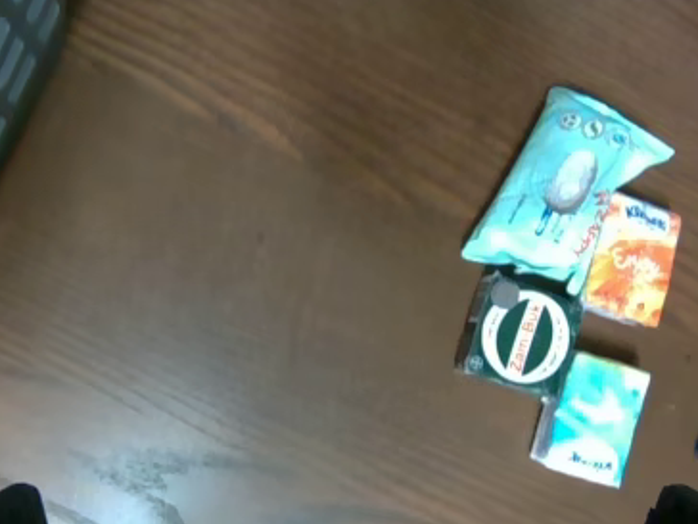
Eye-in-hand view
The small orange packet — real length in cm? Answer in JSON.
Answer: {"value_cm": 7.2}
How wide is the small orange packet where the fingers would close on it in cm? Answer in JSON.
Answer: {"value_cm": 4.9}
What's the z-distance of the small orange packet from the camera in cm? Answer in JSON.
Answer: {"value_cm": 38.0}
